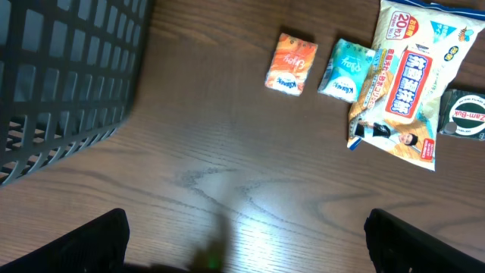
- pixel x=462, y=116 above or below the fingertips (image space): Above.
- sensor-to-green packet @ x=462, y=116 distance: 34 cm.
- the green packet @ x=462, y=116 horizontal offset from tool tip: Right by 30 cm.
